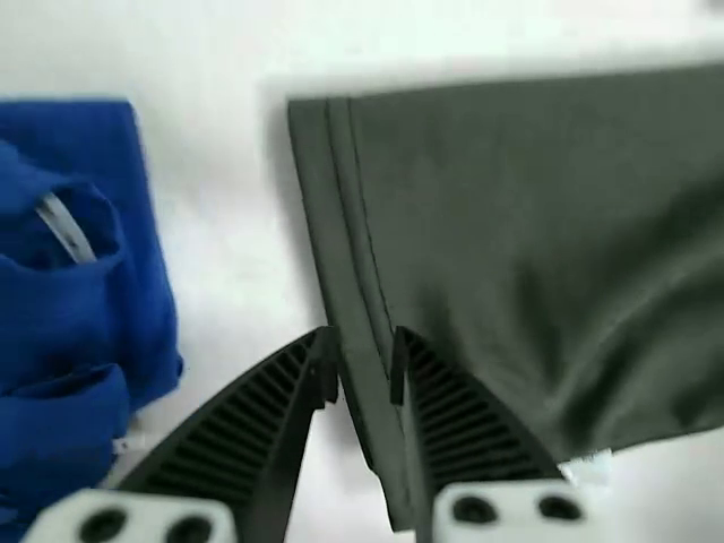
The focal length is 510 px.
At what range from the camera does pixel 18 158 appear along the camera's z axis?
152 millimetres

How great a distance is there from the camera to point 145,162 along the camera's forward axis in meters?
0.163

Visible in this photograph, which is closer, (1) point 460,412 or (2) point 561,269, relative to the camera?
(1) point 460,412

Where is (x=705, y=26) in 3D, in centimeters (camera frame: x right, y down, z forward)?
(10.6, -7.5, 15.7)

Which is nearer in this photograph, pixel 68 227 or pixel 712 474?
pixel 68 227

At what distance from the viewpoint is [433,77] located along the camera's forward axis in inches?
6.35

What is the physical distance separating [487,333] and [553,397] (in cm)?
4.2

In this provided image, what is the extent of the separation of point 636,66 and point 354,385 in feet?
0.482

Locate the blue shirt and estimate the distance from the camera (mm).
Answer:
(68,283), 147 mm

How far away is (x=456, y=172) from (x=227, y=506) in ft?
0.436

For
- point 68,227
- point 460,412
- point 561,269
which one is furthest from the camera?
point 561,269

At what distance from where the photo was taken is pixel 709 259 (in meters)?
0.189

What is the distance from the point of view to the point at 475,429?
92 millimetres

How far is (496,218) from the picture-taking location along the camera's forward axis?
185 millimetres

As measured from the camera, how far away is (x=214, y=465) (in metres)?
0.086

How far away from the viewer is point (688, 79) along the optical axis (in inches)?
6.63

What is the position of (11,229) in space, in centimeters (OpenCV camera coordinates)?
(-10.5, -1.2, 15.3)

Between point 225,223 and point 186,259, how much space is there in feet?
0.067
